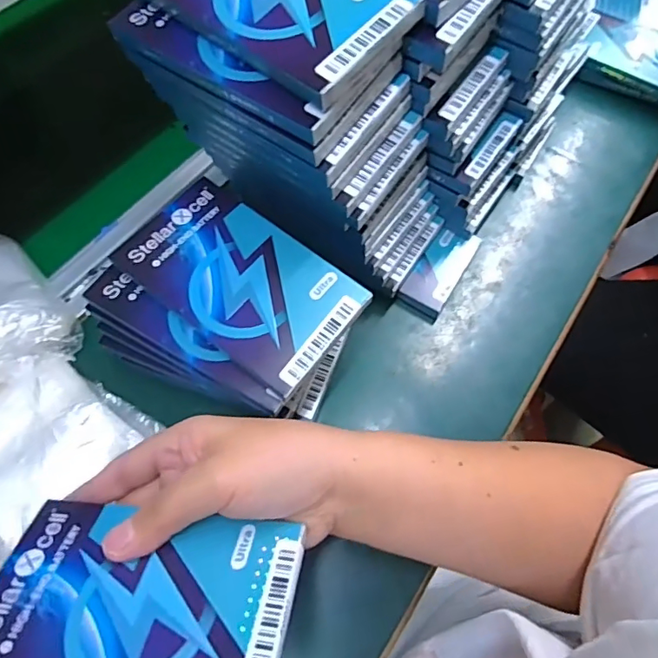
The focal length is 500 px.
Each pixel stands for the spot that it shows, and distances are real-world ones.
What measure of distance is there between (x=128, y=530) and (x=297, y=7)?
255 millimetres

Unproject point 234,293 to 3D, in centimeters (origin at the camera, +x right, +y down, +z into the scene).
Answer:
(-5.2, -2.1, 28.7)

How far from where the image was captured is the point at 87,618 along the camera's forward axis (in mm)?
227

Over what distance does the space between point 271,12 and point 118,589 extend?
270mm

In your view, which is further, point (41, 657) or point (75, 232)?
point (75, 232)

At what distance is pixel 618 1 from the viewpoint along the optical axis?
50.6cm

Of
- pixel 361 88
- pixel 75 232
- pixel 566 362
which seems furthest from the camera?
pixel 566 362

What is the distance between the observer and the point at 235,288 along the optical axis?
11.33 inches

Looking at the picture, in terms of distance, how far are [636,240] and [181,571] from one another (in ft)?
2.408

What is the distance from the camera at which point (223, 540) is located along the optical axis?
24.6 cm

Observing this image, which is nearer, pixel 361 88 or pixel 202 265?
pixel 361 88

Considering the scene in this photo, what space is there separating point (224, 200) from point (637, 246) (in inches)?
25.28

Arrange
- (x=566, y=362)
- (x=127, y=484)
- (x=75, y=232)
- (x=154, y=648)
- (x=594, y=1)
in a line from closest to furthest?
(x=154, y=648) < (x=127, y=484) < (x=75, y=232) < (x=594, y=1) < (x=566, y=362)

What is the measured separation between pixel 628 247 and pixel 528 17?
1.799ft

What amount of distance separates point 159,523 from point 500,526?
6.66 inches

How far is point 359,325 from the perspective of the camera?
0.375 m

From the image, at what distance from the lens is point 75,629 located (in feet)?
0.735

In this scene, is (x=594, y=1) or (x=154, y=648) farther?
(x=594, y=1)

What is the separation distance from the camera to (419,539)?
26.9 cm

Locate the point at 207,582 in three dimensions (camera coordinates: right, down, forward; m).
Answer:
(-0.052, 0.109, 0.231)

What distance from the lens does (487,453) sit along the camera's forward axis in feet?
0.905

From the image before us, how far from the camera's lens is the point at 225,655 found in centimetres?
21.0

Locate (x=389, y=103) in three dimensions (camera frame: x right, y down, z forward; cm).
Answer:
(3.3, -12.3, 26.1)
